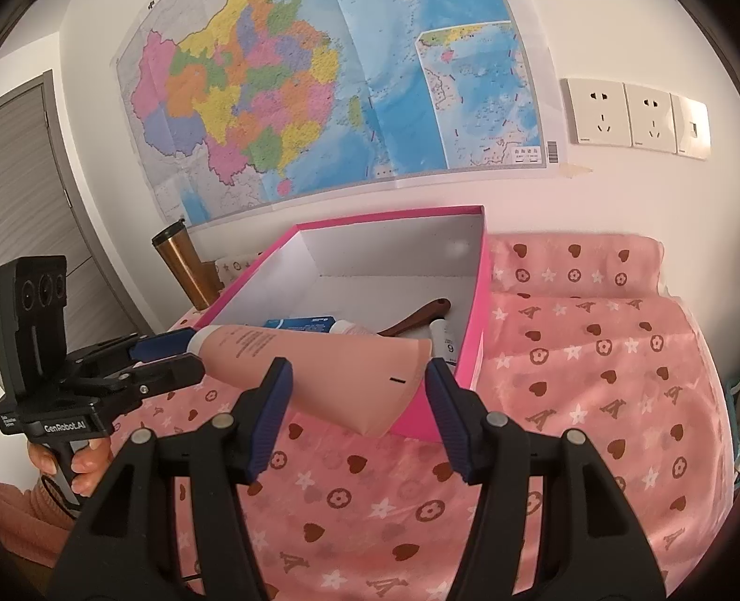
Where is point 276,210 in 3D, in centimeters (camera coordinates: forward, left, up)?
(49.3, 17.1, 16.5)

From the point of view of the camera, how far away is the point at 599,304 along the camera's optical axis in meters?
0.278

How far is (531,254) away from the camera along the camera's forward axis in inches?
13.12

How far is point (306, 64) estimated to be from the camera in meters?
0.301

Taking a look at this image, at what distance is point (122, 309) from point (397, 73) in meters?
1.561

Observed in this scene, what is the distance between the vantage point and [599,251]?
11.33 inches

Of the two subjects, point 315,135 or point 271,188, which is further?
point 271,188

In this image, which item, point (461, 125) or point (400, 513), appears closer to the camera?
point (400, 513)

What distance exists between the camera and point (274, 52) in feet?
0.971

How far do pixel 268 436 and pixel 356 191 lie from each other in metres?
0.392

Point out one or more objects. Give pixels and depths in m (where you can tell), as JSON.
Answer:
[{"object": "pink tube", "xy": [321, 367], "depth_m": 0.124}, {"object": "pink box", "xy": [478, 325]}, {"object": "copper tumbler", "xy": [187, 266], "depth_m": 0.513}]

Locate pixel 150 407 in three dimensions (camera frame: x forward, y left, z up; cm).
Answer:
(34.0, 34.7, -17.5)

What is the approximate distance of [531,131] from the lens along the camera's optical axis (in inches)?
10.40

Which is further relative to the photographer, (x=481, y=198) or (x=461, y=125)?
(x=481, y=198)

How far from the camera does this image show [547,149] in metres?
0.269

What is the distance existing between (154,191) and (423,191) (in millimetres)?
741

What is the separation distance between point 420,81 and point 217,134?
0.385 meters

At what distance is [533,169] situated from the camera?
29.4 cm
